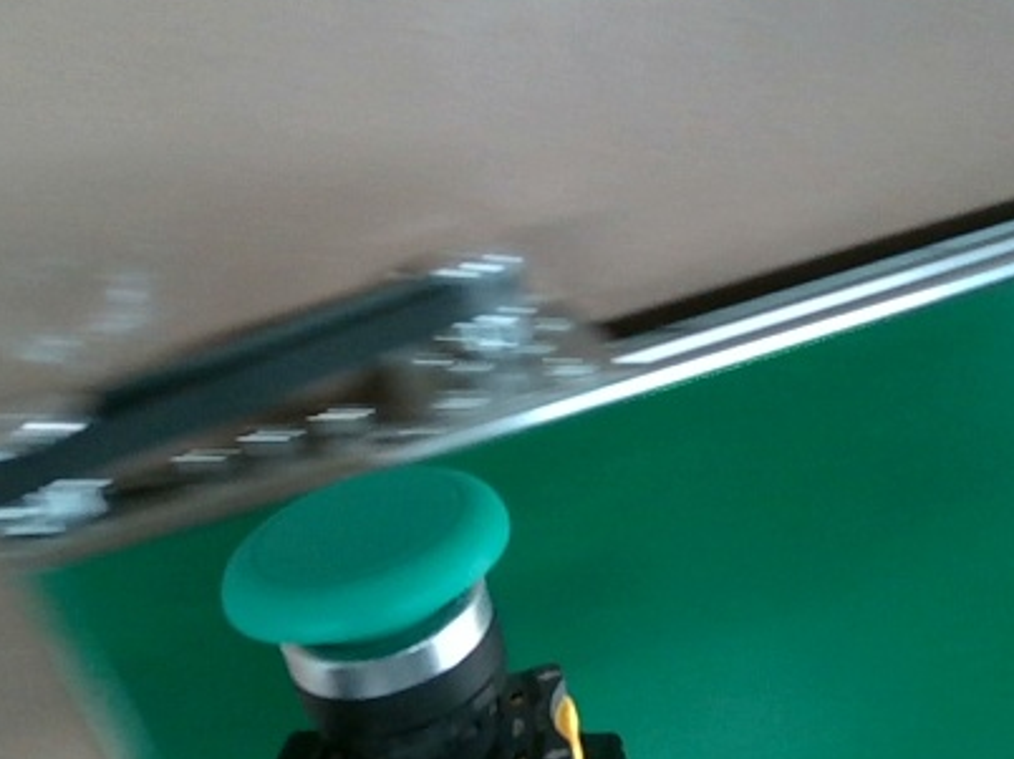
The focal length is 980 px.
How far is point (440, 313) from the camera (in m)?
0.221
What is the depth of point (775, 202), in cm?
27.2
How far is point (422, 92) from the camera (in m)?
0.243
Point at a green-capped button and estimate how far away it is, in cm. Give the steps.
Position in the image: (372, 550)
Opposite edges: (222, 601), (504, 517)
Apparent size = √((504 − 222)² + (601 − 517)²) = 294 px
Physical size ≈ 3.8 cm
Distance from the camera = focal length × physical size / apparent size = 980 × 3.8 / 294 = 12.7 cm
